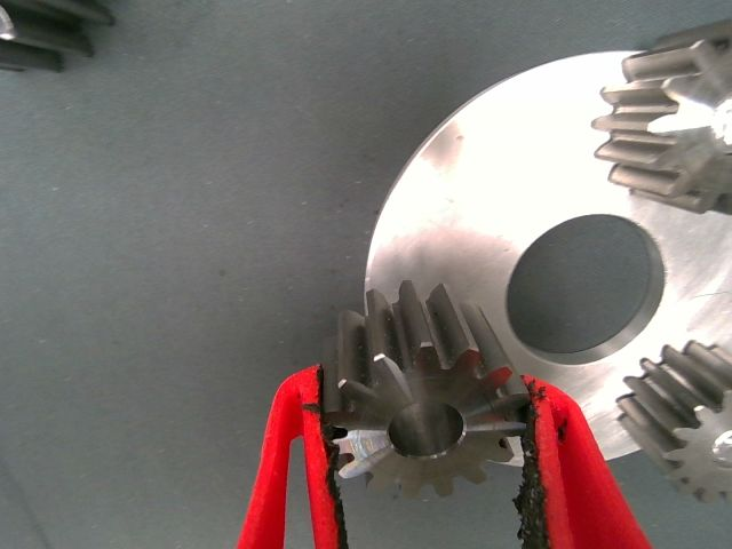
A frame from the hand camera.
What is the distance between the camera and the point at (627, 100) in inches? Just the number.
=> 4.6
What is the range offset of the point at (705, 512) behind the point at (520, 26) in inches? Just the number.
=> 2.7
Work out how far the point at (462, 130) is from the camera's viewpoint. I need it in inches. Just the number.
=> 5.0
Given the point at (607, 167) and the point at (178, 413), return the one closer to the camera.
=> point at (607, 167)
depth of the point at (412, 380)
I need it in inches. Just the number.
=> 3.2
